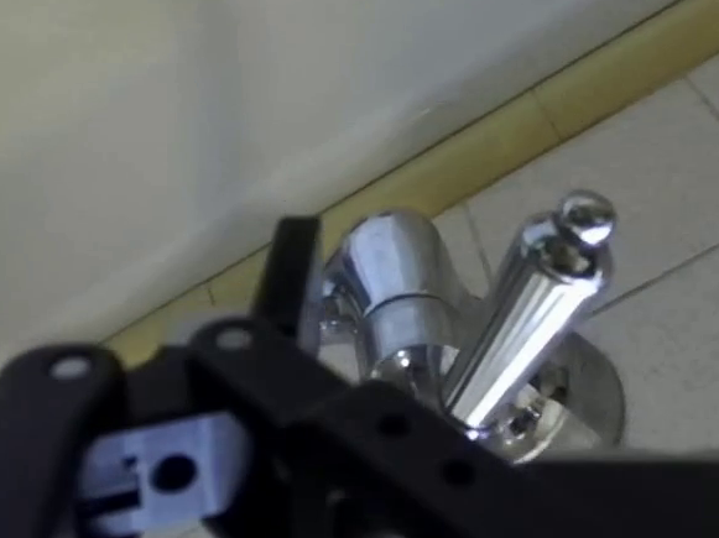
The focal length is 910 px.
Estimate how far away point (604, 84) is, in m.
0.391
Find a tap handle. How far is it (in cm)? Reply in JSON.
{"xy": [552, 277], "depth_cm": 17.3}
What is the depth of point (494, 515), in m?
0.077
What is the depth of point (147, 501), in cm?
11.4
